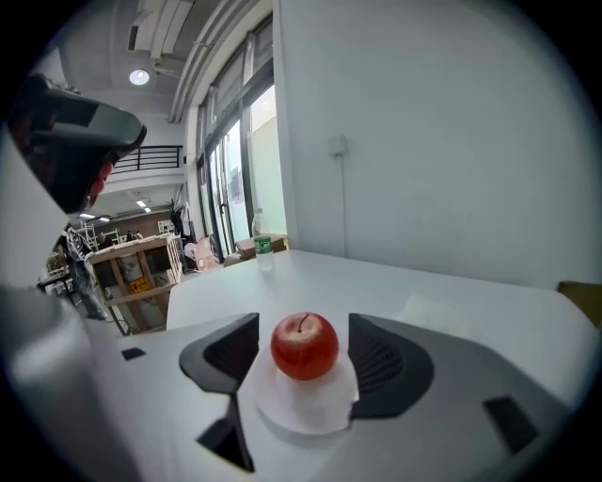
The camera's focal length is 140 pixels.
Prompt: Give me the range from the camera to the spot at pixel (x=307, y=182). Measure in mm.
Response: 712 mm or so.

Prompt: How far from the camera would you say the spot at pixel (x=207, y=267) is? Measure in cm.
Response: 263.2 cm, roughly.

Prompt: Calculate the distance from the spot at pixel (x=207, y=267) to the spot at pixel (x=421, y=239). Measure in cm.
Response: Somewhere around 331.4 cm.

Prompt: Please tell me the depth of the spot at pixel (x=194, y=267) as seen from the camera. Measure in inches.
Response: Roughly 100.4 in from the viewpoint.

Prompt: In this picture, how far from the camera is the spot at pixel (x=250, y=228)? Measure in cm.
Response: 170.7 cm from the camera.

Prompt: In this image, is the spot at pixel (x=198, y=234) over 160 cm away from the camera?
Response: yes

